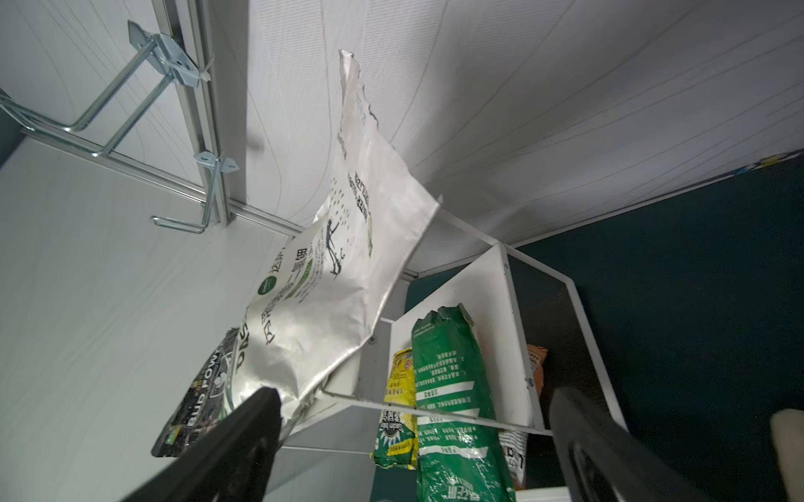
left/right shift for the tall dark green fertilizer bag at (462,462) - right: 5.1 cm
forward distance from the gripper tips along the tool axis to the tall dark green fertilizer bag - 9.7 cm
